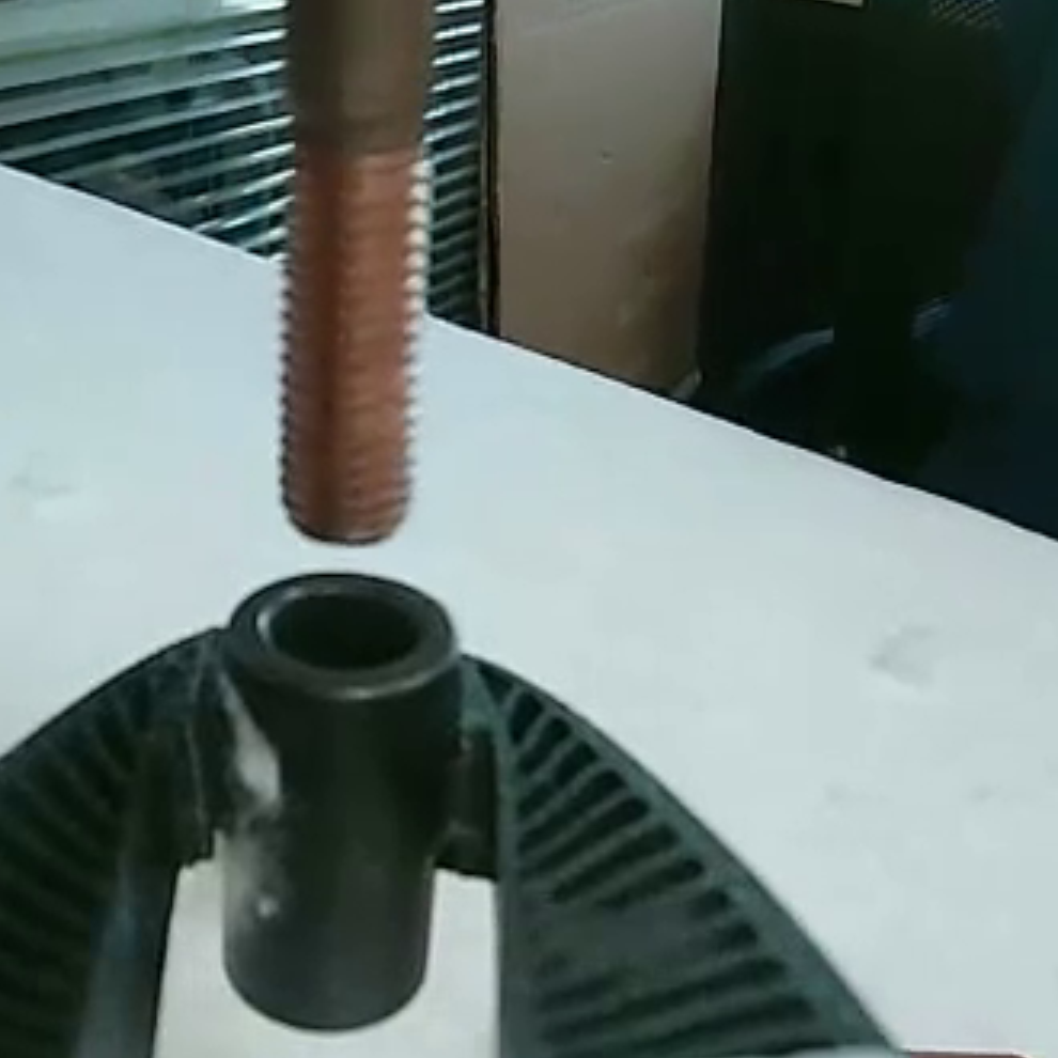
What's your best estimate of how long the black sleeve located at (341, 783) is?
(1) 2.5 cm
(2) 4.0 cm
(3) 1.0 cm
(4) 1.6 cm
2
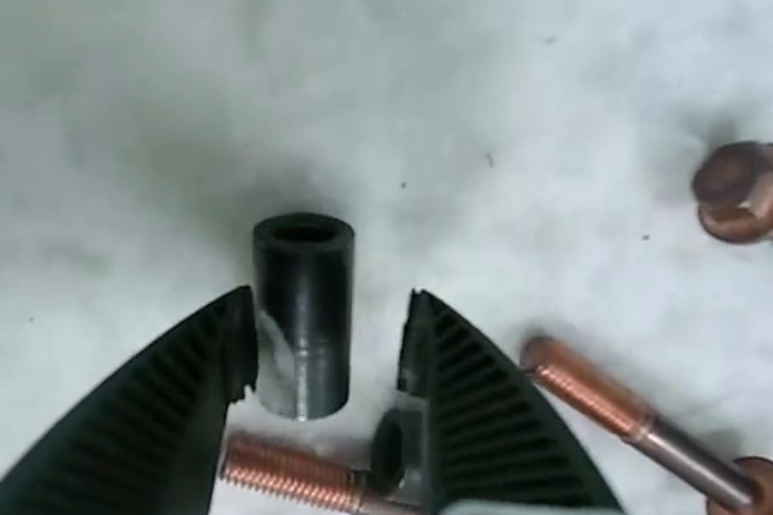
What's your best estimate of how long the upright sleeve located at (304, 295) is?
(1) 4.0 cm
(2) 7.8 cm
1
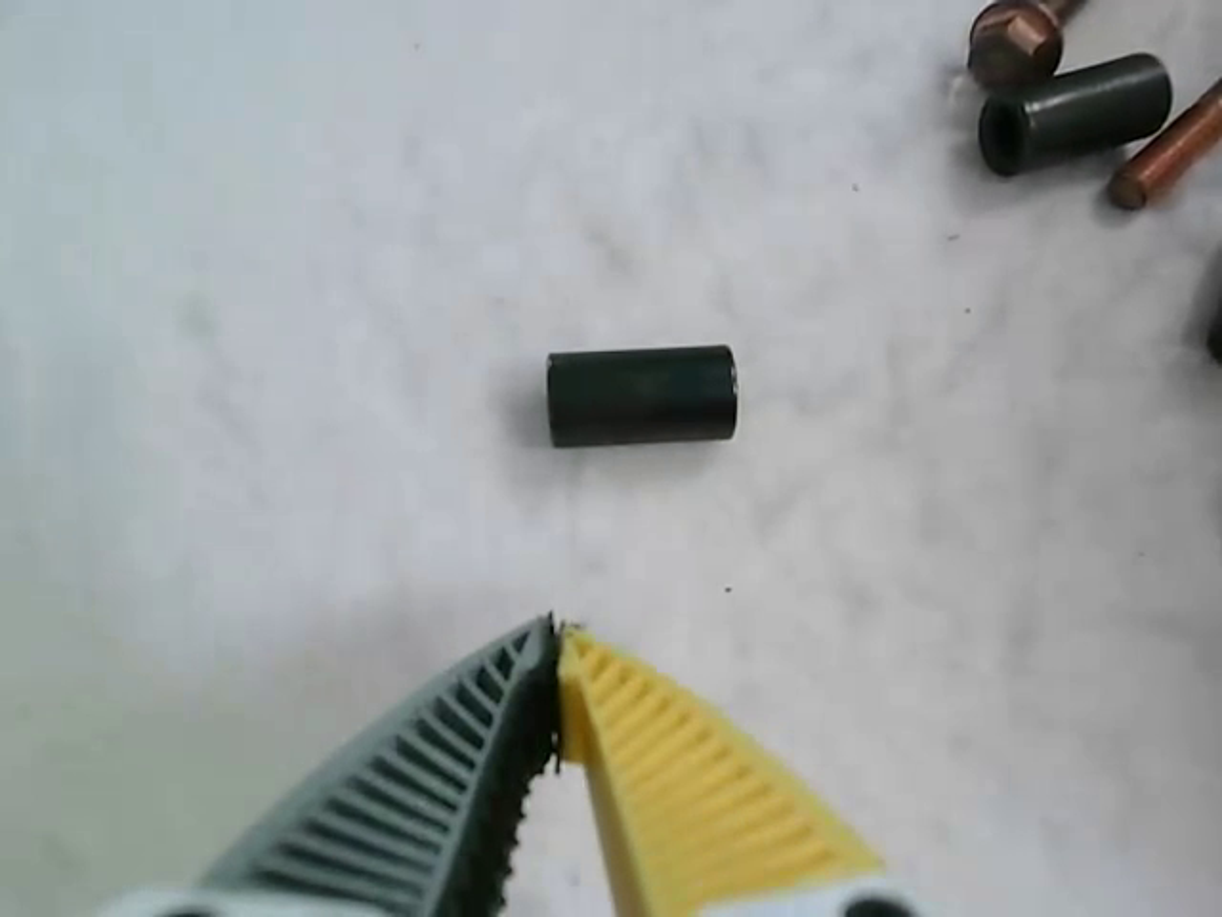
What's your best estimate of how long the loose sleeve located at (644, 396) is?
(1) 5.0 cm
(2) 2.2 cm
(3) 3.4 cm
3
